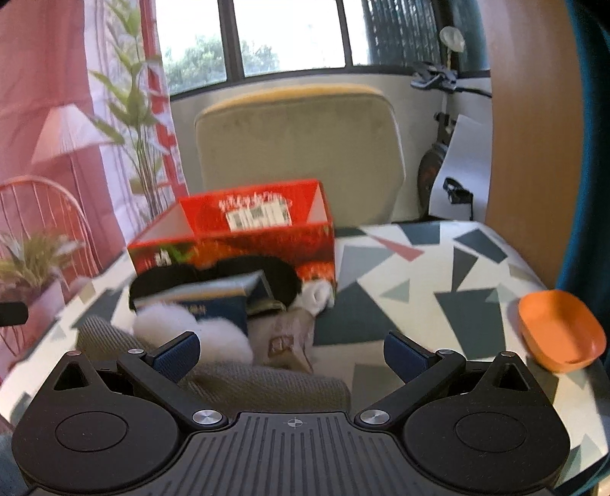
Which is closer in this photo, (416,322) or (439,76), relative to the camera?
(416,322)

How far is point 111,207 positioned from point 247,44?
1.525 metres

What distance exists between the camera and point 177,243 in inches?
14.86

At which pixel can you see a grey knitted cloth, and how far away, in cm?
(248, 381), 22.2 cm

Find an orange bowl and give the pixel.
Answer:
(561, 330)

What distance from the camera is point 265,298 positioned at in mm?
360

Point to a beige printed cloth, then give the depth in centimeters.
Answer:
(282, 339), 30.6 centimeters

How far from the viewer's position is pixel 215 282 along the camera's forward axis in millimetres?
324

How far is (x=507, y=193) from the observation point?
0.509 m

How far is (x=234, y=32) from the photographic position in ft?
4.518

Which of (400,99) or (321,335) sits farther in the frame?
(400,99)

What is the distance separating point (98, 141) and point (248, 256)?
0.605m

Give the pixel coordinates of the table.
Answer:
(419, 275)

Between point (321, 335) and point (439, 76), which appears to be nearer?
point (321, 335)

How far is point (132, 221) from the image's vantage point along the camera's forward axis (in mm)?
756

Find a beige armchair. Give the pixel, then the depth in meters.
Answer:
(300, 152), 0.530 meters

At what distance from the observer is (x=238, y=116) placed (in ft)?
1.569

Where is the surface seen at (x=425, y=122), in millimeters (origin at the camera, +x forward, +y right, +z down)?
(1547, 877, -948)

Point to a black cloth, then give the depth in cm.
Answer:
(243, 269), 34.4 cm

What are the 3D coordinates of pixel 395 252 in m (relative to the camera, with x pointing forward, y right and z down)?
(0.527, 0.202, -0.028)

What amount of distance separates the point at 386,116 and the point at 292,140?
19.3cm

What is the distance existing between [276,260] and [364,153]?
332mm

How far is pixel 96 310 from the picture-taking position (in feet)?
1.538
